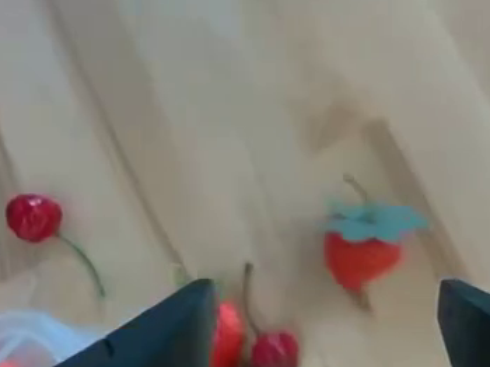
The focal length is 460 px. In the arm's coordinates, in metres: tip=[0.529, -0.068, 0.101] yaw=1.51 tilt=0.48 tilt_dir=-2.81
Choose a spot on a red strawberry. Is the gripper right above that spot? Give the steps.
Red strawberry: pixel (359, 259)
Where the gripper would land: (362, 281)
Error right in the image ~ -0.002 m
Error up in the image ~ 0.010 m
Image right, in the arm's axes = (cos(yaw), sin(yaw)) = (cos(1.51), sin(1.51)) = (0.061, 0.998)
Image up, in the arm's axes = (-sin(yaw), cos(yaw)) = (-0.998, 0.061)
Move = error right * image right + error up * image up = -0.002 * (0.061, 0.998) + 0.010 * (-0.998, 0.061) = (-0.010, -0.001) m
New position = tip + move = (0.529, -0.068) + (-0.010, -0.001) = (0.519, -0.069) m
Length of the move = sqrt((-0.010)**2 + (-0.001)**2) = 0.010 m
Lined up (within 0.02 m)? 0.010 < 0.02, so yes
